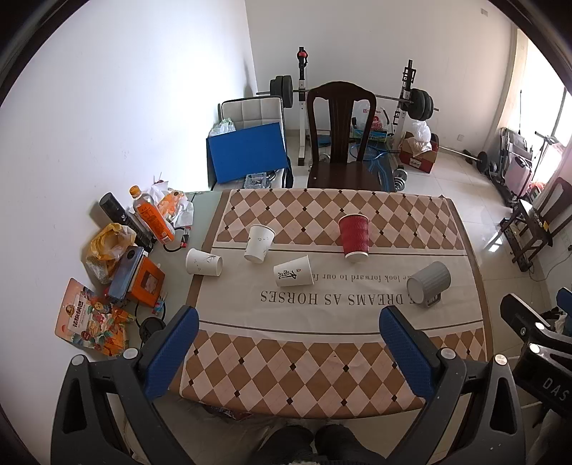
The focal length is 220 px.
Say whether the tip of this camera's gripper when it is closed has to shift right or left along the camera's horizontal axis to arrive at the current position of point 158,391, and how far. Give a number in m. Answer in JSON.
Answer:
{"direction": "left", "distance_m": 0.055}

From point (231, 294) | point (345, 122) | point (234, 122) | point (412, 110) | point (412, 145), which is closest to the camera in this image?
point (231, 294)

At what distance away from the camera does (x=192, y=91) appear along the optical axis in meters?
0.854

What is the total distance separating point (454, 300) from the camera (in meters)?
0.482

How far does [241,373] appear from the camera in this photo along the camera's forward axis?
437 mm

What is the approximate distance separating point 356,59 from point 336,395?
2492 millimetres

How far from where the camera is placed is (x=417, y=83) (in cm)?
158.5

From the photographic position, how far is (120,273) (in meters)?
0.459

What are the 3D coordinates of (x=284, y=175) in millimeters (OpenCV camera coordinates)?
(-14, -421, 1332)

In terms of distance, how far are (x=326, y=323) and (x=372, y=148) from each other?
188.1cm

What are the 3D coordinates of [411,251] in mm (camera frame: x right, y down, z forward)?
(375, 28, 588)

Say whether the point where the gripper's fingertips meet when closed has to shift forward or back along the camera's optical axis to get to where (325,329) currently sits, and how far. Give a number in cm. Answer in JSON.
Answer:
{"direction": "forward", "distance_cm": 35.8}

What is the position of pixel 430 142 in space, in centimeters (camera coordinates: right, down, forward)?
(152.3, -105.7, 179.4)

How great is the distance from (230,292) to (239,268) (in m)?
0.073

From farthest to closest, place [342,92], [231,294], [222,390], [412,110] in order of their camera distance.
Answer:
[412,110] > [342,92] > [231,294] > [222,390]

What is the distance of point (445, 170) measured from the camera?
1972mm

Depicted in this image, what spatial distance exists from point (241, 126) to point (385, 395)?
153.6 cm

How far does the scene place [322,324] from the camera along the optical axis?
0.496 meters

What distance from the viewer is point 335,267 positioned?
583mm

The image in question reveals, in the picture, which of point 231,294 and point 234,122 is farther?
point 234,122

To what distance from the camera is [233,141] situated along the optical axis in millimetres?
1162

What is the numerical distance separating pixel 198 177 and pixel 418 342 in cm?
122.0

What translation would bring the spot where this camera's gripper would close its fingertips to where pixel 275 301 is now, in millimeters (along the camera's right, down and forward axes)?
(-29, 114, 408)

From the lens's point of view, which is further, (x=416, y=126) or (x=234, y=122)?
(x=416, y=126)

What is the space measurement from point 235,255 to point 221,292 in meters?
0.116

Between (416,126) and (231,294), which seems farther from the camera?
(416,126)

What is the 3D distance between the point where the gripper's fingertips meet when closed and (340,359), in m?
0.409
